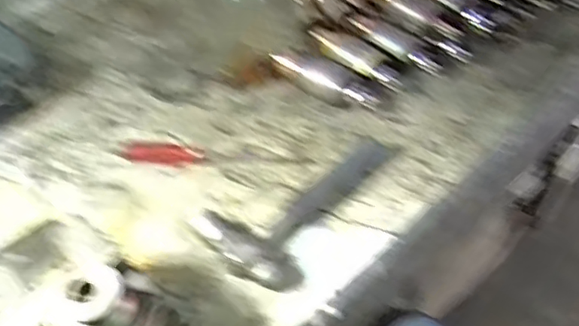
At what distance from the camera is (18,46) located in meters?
0.708

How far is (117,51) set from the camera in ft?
2.832

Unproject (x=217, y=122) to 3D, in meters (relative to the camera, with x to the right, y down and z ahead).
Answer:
(-0.093, -0.053, 0.769)

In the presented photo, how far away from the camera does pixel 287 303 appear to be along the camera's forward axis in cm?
57.9

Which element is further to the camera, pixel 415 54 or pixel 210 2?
pixel 210 2

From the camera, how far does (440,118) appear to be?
0.802 m

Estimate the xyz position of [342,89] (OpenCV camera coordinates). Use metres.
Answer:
(0.069, -0.096, 0.779)

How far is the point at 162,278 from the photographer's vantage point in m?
0.596

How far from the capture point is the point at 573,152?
3.117 feet

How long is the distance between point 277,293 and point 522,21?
64.0 centimetres

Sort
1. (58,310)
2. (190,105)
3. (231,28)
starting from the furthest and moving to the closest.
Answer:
(231,28), (190,105), (58,310)

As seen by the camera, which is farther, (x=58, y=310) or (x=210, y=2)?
(x=210, y=2)

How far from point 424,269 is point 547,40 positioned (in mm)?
458

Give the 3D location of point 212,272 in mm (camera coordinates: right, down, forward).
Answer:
(-78, 110, 600)

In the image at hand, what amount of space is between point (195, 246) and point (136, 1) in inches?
20.54

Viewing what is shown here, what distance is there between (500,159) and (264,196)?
320mm

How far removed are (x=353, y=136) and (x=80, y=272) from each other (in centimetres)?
39.8

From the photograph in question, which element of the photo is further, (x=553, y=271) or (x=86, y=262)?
(x=553, y=271)

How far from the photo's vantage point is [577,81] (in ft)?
2.965

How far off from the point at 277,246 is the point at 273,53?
31.7 centimetres

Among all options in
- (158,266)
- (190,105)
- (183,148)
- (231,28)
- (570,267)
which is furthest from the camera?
(570,267)

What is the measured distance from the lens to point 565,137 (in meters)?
0.976

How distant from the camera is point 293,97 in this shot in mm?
809
